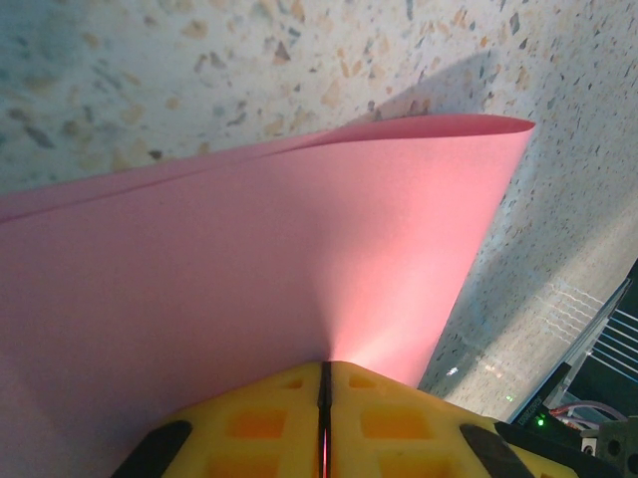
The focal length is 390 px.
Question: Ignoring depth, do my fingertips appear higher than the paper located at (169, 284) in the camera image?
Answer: No.

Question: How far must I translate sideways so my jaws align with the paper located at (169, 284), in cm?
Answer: Probably 2.1 cm left.

